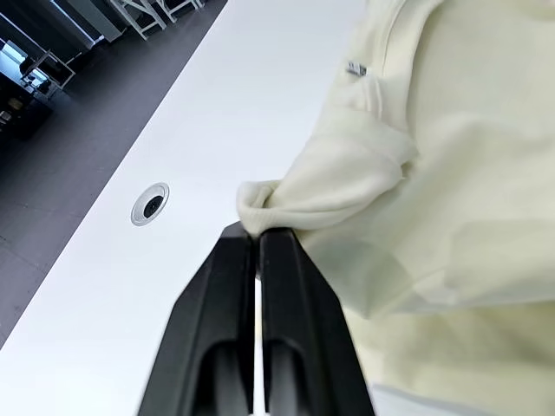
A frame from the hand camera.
**For this photo, is the small white label near <356, 68> or pixel <491, 390> closer to the camera?
Options: the small white label near <356, 68> | pixel <491, 390>**
pixel <491, 390>

**The small white label near <356, 68> to pixel <396, 59>, how far? [centimeters]**
2.4 cm

**How far does pixel <396, 59> lie from the point of view of this shot?
Options: 16.7 cm | 60.3 cm | 31.7 cm**
16.7 cm

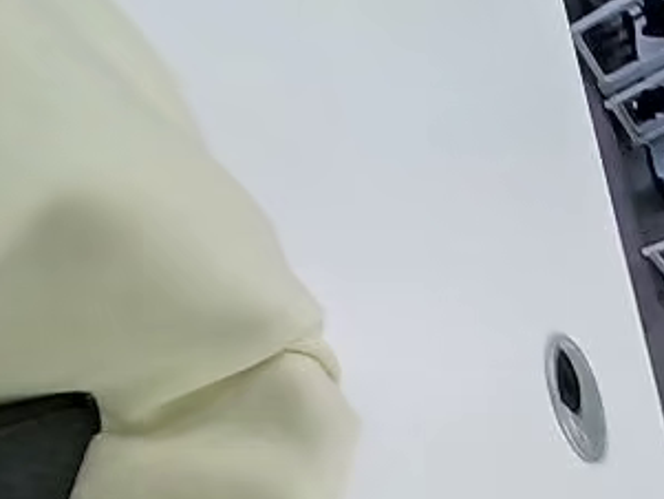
**Pixel <175, 436> to pixel <162, 235>, how far? [centimeters]**
3.1 cm

**How far does pixel <76, 380> lie from the point of view of this shot?
Options: 4.6 cm | 9.6 cm | 6.6 cm**
9.6 cm

